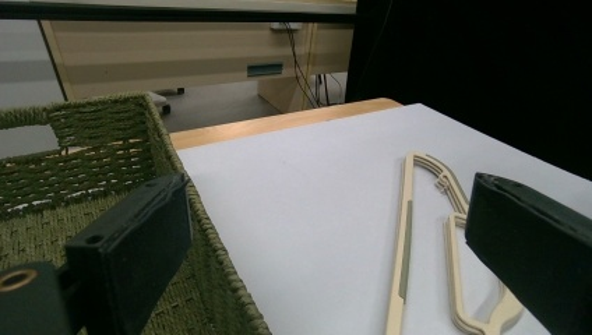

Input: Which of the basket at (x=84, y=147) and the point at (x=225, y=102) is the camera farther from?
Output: It would be the point at (x=225, y=102).
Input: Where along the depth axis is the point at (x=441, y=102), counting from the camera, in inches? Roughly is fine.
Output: Its depth is about 47 inches.
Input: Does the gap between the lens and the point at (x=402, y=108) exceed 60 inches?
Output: No
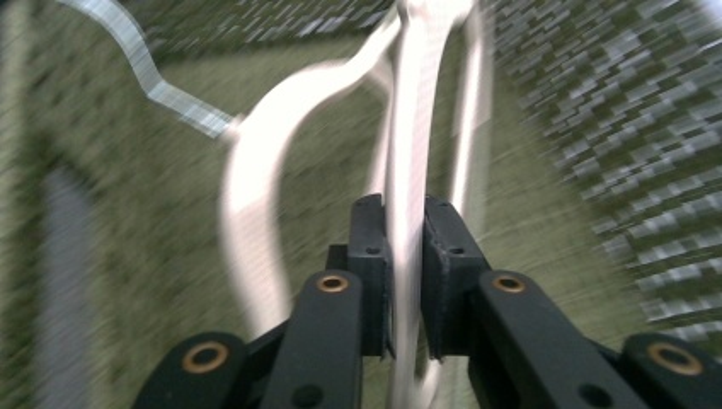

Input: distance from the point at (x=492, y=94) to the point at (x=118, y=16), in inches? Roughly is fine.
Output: My estimate is 10 inches.
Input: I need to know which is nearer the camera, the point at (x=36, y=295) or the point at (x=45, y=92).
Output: It's the point at (x=36, y=295).
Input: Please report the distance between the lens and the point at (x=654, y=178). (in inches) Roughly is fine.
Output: 7 inches.
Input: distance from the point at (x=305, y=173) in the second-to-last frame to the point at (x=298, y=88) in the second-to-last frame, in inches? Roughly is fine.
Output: Just about 58 inches.
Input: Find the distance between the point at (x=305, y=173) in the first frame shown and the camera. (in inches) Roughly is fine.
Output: About 17 inches.
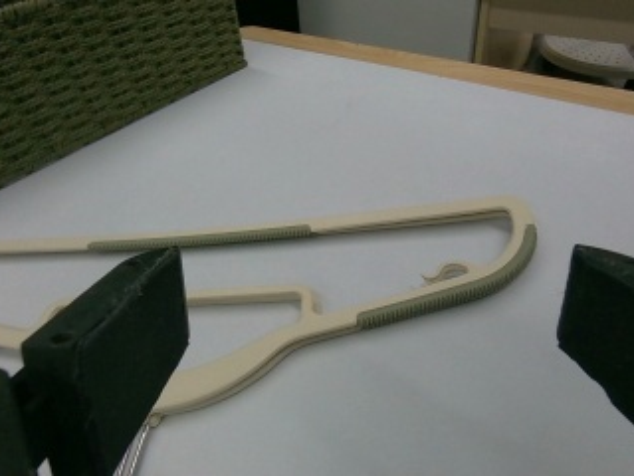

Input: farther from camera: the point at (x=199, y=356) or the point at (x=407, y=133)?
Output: That would be the point at (x=407, y=133).
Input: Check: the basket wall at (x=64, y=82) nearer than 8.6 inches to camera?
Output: No
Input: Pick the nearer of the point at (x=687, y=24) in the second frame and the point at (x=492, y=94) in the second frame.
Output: The point at (x=687, y=24) in the second frame is closer to the camera.
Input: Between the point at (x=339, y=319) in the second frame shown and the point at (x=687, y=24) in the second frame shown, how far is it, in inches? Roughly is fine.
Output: About 8 inches.
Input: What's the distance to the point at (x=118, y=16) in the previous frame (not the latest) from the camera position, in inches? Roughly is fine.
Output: Somewhere near 8 inches.
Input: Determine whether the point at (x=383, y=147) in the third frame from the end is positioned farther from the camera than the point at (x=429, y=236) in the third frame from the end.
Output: Yes
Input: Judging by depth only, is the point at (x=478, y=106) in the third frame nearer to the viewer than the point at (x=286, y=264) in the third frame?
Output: No
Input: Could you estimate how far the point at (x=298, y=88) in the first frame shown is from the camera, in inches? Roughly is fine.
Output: 72 inches.
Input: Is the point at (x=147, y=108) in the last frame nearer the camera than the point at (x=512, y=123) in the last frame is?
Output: No
